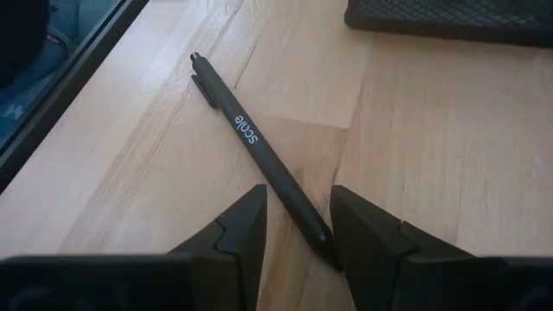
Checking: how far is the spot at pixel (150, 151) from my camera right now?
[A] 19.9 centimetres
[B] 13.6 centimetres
[B] 13.6 centimetres
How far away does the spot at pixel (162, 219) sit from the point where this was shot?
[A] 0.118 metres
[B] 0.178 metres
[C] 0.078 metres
[A] 0.118 metres
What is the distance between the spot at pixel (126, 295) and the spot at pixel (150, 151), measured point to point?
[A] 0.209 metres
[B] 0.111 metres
[B] 0.111 metres
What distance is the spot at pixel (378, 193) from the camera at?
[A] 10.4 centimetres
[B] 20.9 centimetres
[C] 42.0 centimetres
[A] 10.4 centimetres
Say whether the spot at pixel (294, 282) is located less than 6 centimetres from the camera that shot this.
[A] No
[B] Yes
[A] No
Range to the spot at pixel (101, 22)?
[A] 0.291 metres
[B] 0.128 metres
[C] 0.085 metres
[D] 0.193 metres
[D] 0.193 metres
